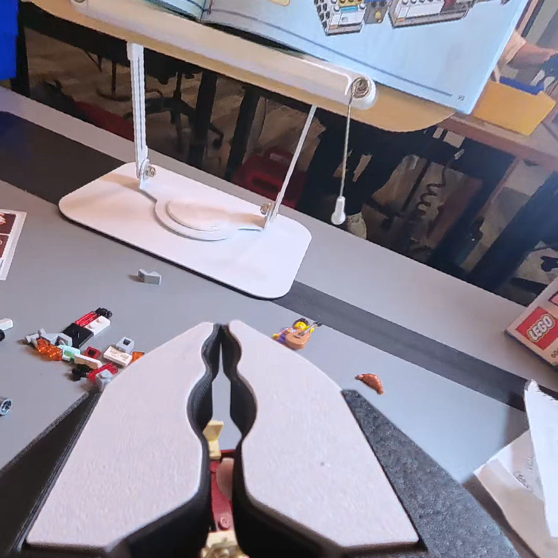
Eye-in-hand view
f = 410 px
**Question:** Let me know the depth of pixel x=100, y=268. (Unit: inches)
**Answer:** About 12.3 in from the camera.

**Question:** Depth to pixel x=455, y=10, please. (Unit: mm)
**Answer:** It's 297 mm away.

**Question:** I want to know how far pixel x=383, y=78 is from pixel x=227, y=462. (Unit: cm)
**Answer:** Close to 26.0 cm.

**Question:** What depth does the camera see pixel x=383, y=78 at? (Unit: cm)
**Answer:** Roughly 30.1 cm.

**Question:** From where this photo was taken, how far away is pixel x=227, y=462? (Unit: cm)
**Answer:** Approximately 16.5 cm.

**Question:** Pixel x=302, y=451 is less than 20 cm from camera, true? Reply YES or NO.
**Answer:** YES

